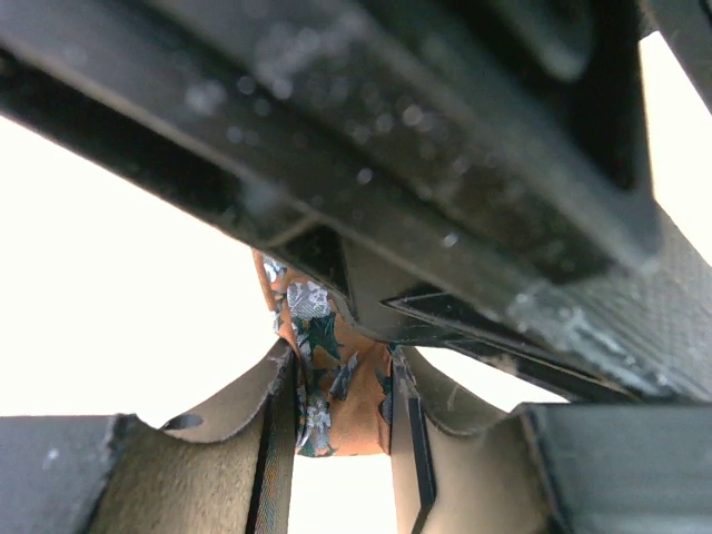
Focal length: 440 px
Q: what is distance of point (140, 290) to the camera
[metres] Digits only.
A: 0.156
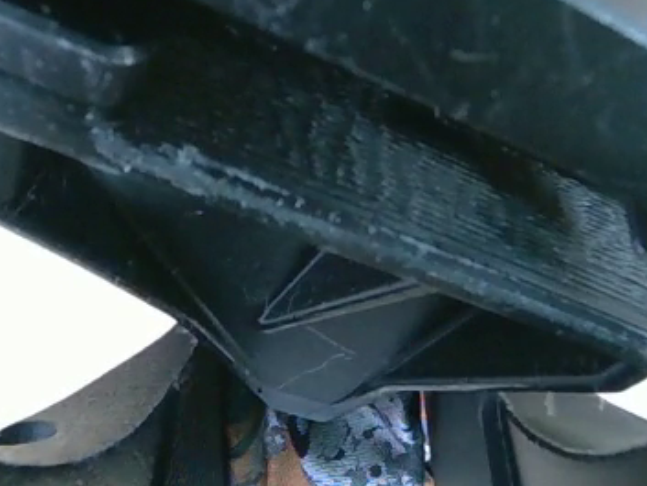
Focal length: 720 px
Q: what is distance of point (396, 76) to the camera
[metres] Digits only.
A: 0.040
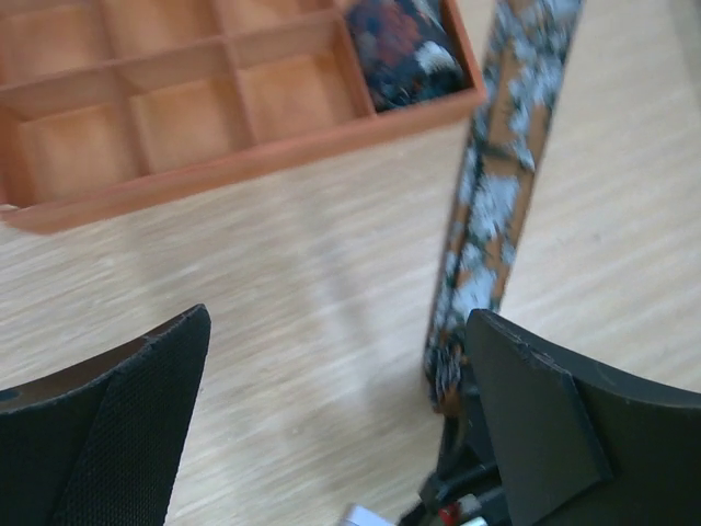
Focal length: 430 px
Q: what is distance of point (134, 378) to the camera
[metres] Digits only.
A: 0.096
